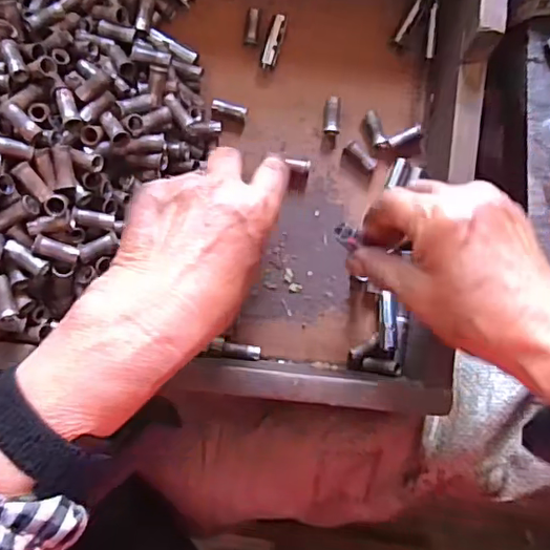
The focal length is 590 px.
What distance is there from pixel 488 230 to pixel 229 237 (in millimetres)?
127

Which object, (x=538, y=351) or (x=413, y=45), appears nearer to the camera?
(x=538, y=351)

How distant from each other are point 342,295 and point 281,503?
14.8 cm

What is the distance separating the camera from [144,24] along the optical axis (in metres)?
0.394

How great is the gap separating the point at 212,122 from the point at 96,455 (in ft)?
0.723

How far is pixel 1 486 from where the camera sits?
267 mm

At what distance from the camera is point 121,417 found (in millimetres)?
286

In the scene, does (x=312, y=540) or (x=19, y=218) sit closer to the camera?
(x=19, y=218)

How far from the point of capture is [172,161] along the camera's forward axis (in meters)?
0.385

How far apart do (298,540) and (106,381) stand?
51.4 cm

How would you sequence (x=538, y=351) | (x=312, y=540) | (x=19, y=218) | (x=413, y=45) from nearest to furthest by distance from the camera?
(x=538, y=351)
(x=19, y=218)
(x=413, y=45)
(x=312, y=540)

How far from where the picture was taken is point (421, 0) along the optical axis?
0.409 meters

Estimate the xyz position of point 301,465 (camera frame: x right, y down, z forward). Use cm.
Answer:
(1.8, 12.7, 40.6)

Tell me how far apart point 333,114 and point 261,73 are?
5.8 cm

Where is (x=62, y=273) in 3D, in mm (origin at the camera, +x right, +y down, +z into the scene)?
(-123, -2, 345)

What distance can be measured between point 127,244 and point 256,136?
0.487ft

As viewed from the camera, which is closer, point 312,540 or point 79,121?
point 79,121

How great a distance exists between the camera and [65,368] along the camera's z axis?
11.00 inches

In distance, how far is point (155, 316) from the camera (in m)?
0.286

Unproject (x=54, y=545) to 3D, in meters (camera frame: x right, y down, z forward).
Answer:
(-0.100, 0.121, 0.275)

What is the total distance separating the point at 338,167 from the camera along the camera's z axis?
0.416m

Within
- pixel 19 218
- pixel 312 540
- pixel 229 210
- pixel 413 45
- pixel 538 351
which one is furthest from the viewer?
pixel 312 540

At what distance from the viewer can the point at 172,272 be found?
29.4 cm
